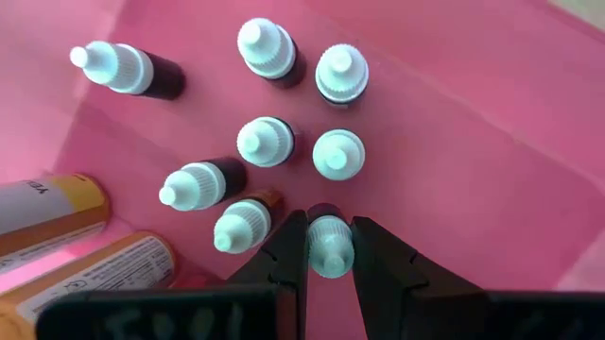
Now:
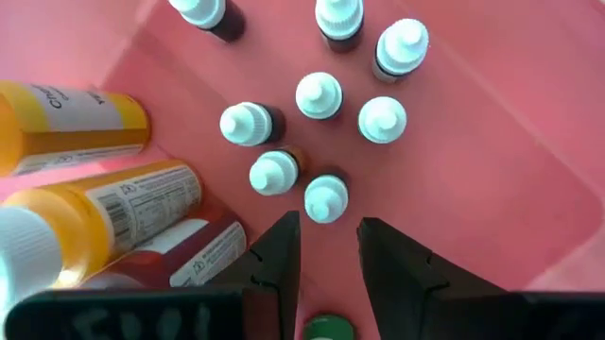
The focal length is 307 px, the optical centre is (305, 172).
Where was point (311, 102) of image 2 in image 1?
[252, 154]
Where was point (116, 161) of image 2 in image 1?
[80, 244]
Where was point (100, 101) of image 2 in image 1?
[42, 190]
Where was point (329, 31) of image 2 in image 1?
[261, 73]
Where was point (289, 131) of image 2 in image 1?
[252, 178]
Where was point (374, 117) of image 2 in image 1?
[323, 157]
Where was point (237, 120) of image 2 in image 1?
[177, 188]
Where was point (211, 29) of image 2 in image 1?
[143, 94]
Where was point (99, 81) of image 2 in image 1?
[51, 165]
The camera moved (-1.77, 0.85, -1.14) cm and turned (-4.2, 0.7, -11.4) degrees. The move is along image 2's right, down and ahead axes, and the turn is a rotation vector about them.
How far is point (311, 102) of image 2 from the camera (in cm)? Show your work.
Match in image 1: (252, 154)
Lens distortion: small
With the camera's turn undone = (252, 154) rotated by (4.2, -0.7, 11.4) degrees = (255, 121)
Parallax in x = 255 - 311 = -56 px
Pixels from centre = 255 - 305 = -50 px
Depth = (focal length * move right - pixels from centre * move ahead) / parallax = (307 * (-1.77) - (-50) * (-1.14)) / (-56) = (-543.39 - 57) / (-56) = -600.39 / (-56) = 10.7 cm
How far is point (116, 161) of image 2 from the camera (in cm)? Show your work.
Match in image 1: (80, 244)
Lens distortion: small
With the camera's turn undone = (80, 244) rotated by (4.2, -0.7, 11.4) degrees = (69, 175)
Parallax in x = 69 - 116 = -47 px
Pixels from centre = 69 - 305 = -236 px
Depth = (focal length * move right - pixels from centre * move ahead) / parallax = (307 * (-1.77) - (-236) * (-1.14)) / (-47) = (-543.39 - 269.04) / (-47) = -812.43 / (-47) = 17.3 cm
